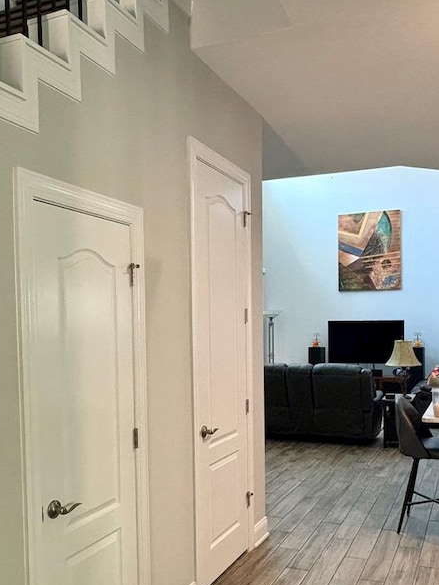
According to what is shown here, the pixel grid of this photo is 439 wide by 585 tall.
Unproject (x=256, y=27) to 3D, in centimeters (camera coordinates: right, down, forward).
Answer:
(18, -123, 281)

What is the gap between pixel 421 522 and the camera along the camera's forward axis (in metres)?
4.13

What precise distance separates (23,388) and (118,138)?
45.6 inches

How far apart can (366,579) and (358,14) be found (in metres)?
2.97

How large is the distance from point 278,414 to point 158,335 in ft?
14.6

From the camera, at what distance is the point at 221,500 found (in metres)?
3.33

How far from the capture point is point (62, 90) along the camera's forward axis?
2171mm

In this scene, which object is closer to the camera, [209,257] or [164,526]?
[164,526]

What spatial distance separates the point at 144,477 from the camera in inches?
101

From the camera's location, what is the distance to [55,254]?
211 cm

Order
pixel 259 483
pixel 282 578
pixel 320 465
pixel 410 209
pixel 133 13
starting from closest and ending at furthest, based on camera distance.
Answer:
pixel 133 13
pixel 282 578
pixel 259 483
pixel 320 465
pixel 410 209

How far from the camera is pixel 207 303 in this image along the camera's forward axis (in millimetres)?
3239

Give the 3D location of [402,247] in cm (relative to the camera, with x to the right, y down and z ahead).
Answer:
(315, -76, 990)

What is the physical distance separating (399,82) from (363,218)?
278 inches

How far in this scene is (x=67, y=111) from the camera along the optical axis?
7.25 feet

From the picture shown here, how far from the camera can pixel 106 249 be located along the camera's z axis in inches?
93.9

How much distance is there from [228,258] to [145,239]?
3.12 feet

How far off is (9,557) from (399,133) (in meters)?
3.66

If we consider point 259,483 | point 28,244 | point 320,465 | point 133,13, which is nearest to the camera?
point 28,244

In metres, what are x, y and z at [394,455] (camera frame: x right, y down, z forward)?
(1.94, 1.80, 6.16)

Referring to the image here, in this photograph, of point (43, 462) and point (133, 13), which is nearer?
point (43, 462)

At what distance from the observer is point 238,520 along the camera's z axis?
3557 mm

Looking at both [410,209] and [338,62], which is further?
[410,209]
